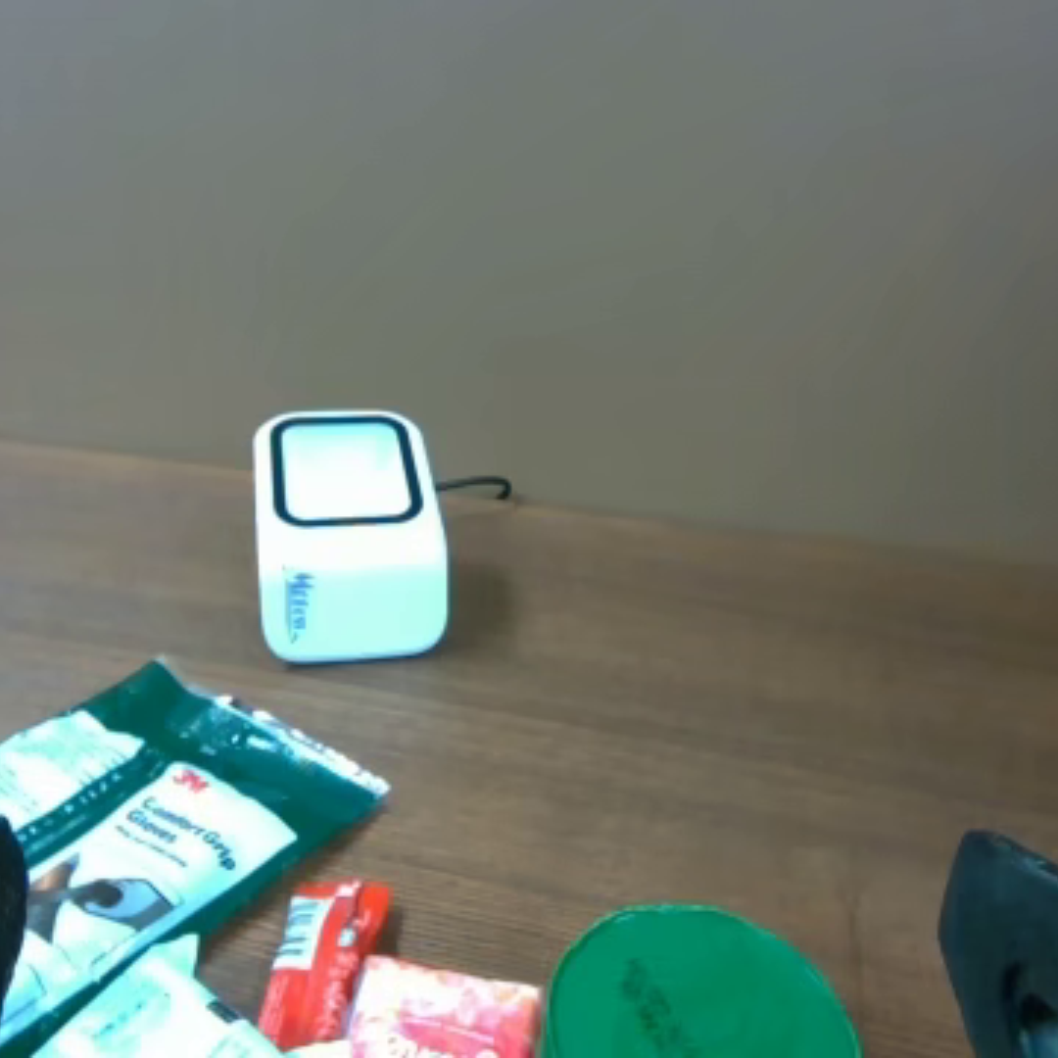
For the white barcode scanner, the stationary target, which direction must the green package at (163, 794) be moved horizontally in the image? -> Right
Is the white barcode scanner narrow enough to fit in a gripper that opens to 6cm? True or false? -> False
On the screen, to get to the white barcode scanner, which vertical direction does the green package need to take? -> Up
